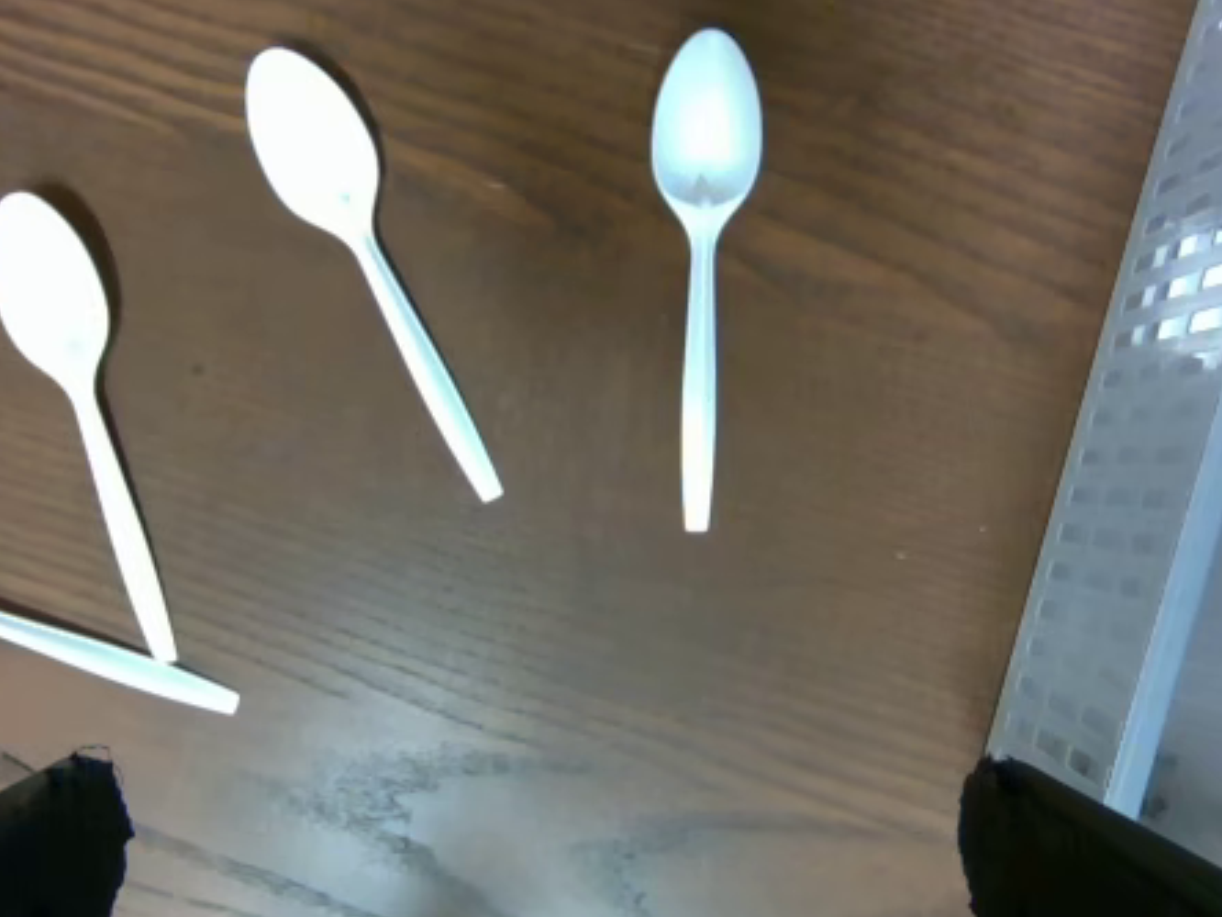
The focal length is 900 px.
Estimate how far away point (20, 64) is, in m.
0.313
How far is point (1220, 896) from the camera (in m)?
0.063
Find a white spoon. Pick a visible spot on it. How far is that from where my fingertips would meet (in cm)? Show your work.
Where the fingertips would meet: pixel (524, 808), depth: about 9.5 cm
White spoon: pixel (45, 285), depth: about 30.6 cm
Ahead = object depth - fingertip depth = 30.6 - 9.5 = 21.1 cm
Right of the fingertips: about -16.7 cm
Down from the fingertips: about -10.5 cm
Total distance = sqrt(ahead^2 + right^2 + down^2) = sqrt(21.1^2 + (-16.7)^2 + (-10.5)^2) = 28.9 cm
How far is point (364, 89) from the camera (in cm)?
31.2
